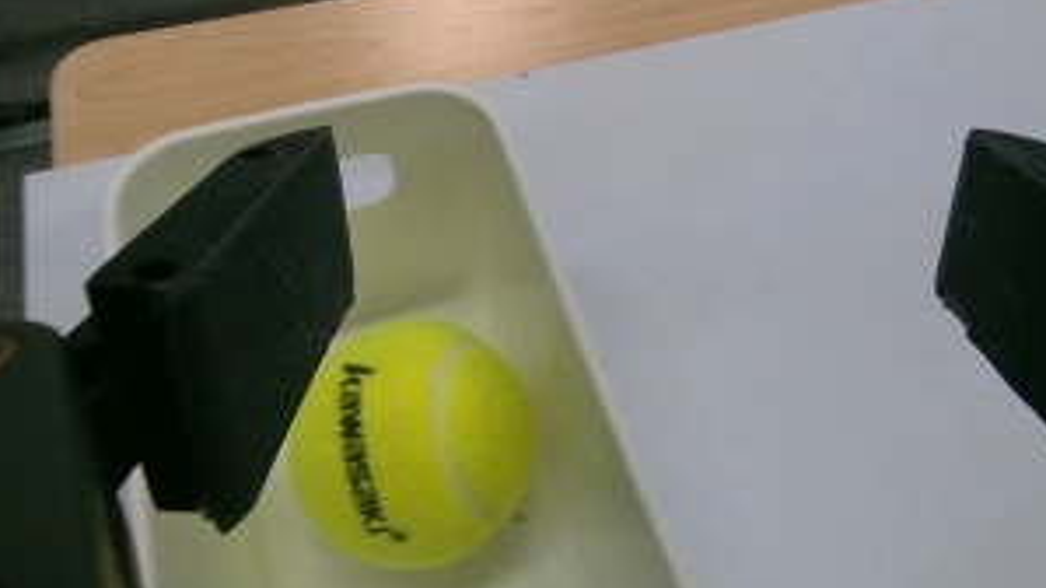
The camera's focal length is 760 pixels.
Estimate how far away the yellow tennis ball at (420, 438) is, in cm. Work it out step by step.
Physical size ≈ 6.4 cm
Edge pixels: (360, 559), (471, 337)
Apparent size = √((471 - 360)² + (559 - 337)²) = 248 px
Depth = focal length × physical size / apparent size = 760 × 6.4 / 248 = 19.6 cm
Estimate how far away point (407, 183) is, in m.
0.23
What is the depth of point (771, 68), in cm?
37.0
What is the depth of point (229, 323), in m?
0.07
